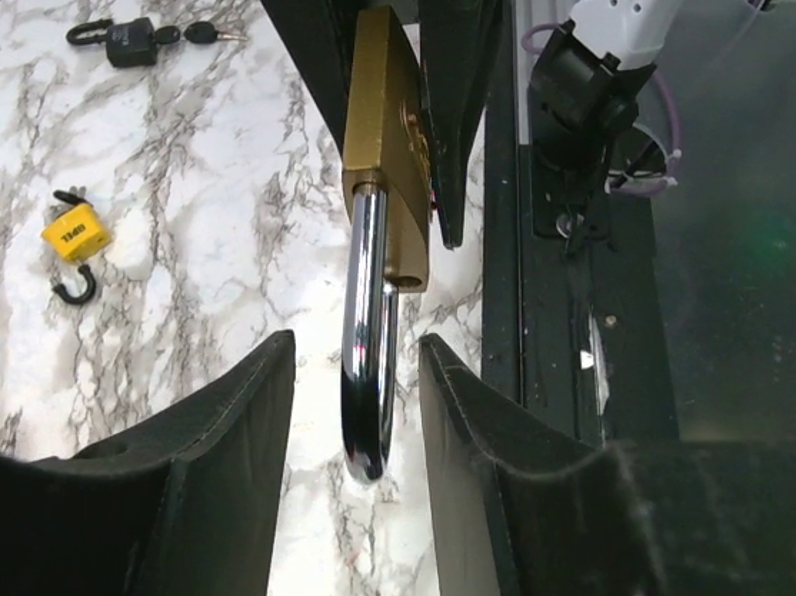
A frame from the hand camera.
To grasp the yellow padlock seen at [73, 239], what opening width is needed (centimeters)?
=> 4.7 centimeters
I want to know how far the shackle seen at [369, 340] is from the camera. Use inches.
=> 4.6 inches
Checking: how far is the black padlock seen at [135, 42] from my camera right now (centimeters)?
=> 61.1 centimeters
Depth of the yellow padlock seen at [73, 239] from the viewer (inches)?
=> 19.6 inches
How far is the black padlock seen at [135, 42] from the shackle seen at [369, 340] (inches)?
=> 24.6 inches
